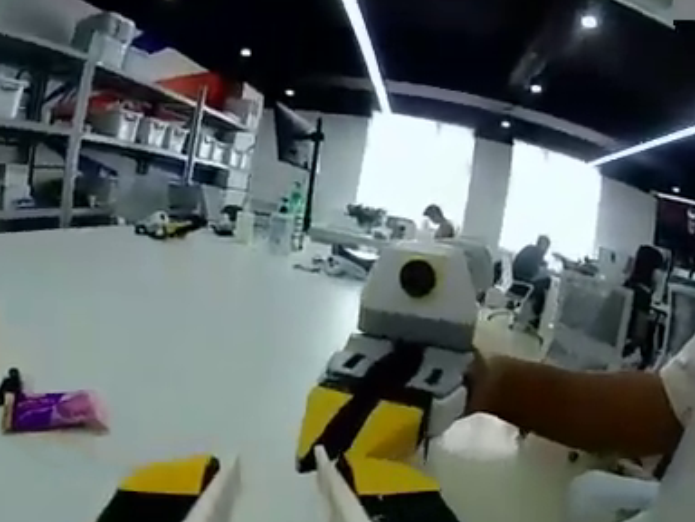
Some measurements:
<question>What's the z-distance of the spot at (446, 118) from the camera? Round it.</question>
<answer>5.2 m</answer>
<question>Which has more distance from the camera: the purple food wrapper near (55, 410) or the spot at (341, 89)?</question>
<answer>The spot at (341, 89)</answer>
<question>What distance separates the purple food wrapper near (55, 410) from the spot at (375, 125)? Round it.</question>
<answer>5.8 m</answer>
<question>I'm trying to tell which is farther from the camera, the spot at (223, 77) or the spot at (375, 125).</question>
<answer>The spot at (375, 125)</answer>
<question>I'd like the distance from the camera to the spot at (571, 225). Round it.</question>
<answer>5.0 m</answer>
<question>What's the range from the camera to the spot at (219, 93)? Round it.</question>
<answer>4.5 m</answer>
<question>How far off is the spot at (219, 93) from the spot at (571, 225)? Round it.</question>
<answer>5.2 m</answer>
